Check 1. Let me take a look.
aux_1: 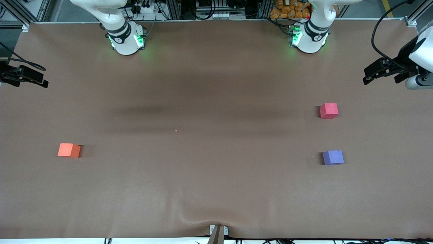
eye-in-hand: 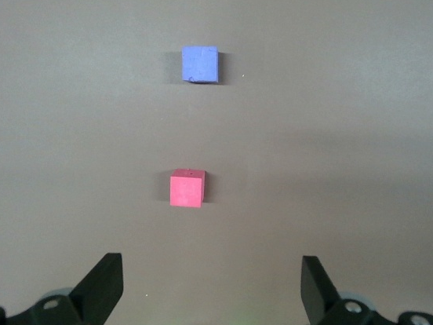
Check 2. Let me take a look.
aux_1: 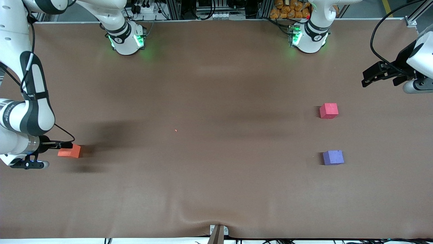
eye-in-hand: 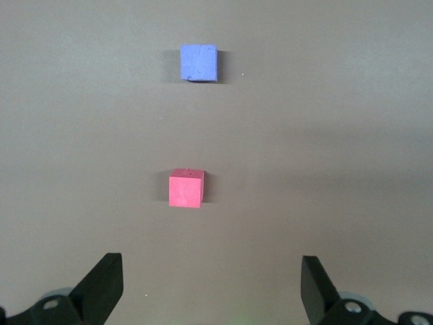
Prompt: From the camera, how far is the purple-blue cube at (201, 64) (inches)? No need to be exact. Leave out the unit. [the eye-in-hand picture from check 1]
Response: 21

